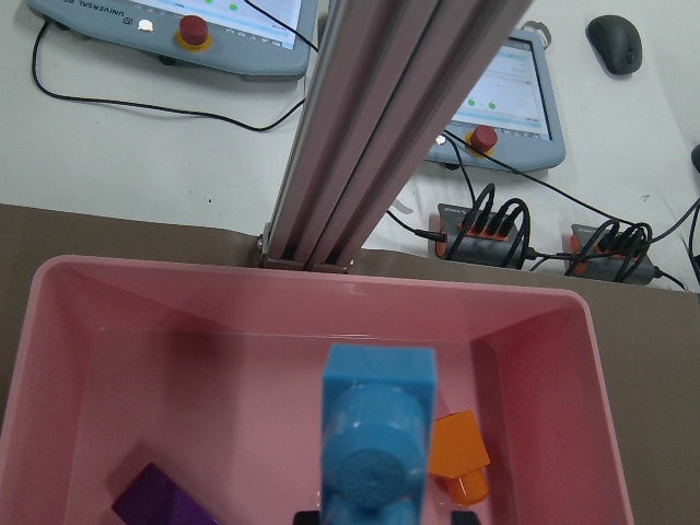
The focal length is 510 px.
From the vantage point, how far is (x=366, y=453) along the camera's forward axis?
0.398 ft

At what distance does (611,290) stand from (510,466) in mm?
204

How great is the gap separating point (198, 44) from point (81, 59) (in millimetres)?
124

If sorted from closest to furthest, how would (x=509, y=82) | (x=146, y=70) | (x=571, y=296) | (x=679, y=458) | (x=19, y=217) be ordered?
(x=571, y=296) < (x=19, y=217) < (x=679, y=458) < (x=146, y=70) < (x=509, y=82)

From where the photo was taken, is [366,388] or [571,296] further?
[571,296]

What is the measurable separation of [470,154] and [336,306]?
1.114 ft

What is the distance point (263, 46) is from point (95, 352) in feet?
1.289

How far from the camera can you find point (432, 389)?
5.39 inches

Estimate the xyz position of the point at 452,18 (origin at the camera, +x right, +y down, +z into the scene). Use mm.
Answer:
(36, -88, 180)

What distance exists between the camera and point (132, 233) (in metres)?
0.371

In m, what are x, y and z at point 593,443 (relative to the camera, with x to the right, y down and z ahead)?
(0.149, 0.109, 0.312)

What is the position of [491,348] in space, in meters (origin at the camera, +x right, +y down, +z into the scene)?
(0.115, 0.067, 0.414)

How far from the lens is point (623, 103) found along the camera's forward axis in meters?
0.763

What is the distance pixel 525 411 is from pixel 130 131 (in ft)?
1.495

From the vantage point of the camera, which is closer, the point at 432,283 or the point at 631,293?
the point at 432,283

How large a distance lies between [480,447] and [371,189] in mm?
195

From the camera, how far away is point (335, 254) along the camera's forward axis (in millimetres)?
365

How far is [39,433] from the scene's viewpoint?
9.98 inches

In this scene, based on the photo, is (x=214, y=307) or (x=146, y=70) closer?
(x=214, y=307)

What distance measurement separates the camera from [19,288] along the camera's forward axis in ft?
1.104

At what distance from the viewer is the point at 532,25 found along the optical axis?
76.6cm

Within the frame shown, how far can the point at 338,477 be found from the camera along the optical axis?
0.411 feet

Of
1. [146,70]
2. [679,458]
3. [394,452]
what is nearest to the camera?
[394,452]
